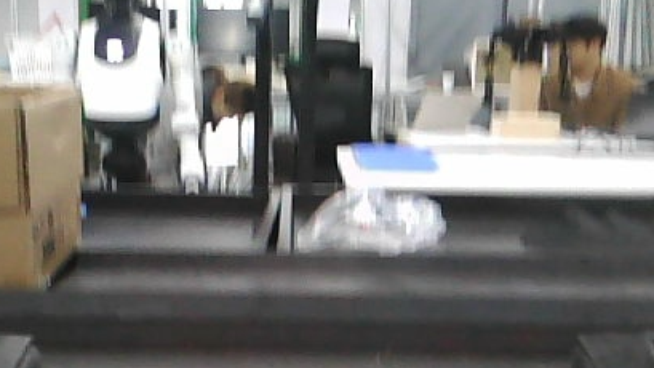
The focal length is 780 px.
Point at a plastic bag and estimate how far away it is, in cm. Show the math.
Pixel: (357, 221)
Edge pixels: (311, 219), (446, 224)
Span in the image = √((446 - 311)² + (224 - 219)²) = 135 px
Actual span ≈ 26.8 cm
Depth = focal length · actual span / span in the image = 780 · 26.8 / 135 = 154.8 cm
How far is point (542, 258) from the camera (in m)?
1.064
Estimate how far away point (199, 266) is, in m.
1.102
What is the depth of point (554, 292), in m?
0.909
